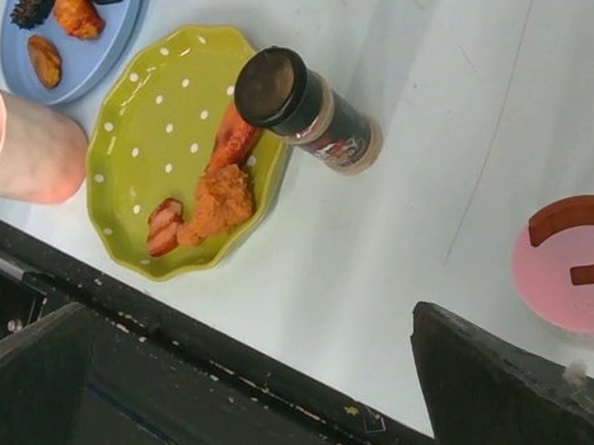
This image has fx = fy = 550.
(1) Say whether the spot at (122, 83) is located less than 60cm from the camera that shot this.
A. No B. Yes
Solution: B. Yes
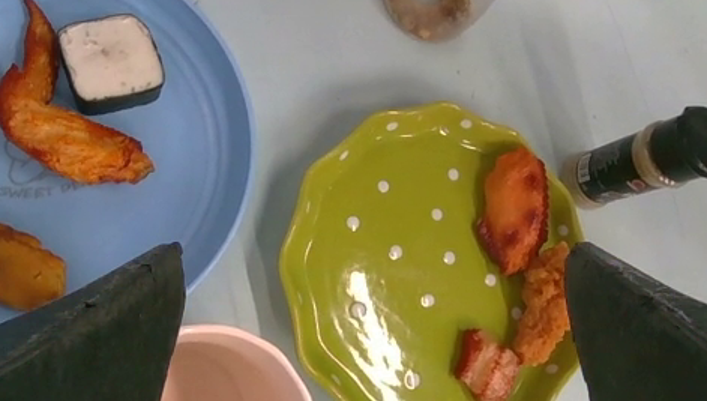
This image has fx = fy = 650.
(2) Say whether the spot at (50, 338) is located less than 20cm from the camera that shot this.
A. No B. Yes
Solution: B. Yes
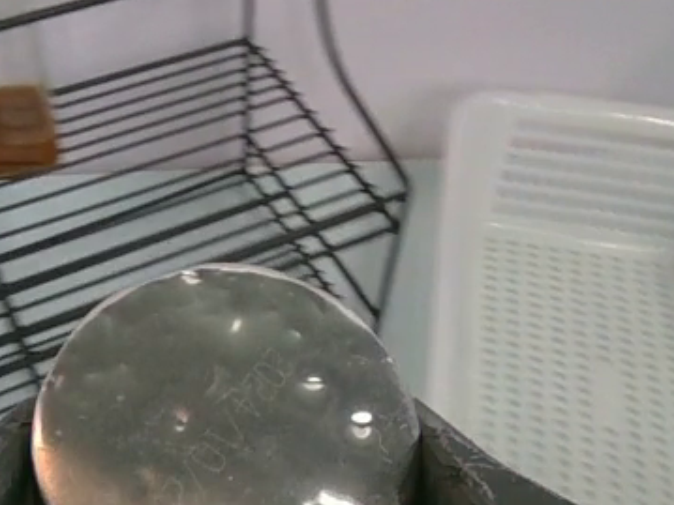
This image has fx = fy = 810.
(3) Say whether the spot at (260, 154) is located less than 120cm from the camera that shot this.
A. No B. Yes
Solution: B. Yes
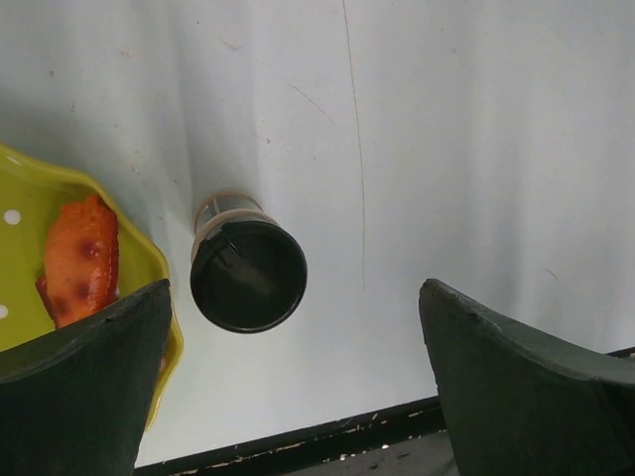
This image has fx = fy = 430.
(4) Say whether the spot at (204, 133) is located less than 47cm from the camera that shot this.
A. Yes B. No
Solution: A. Yes
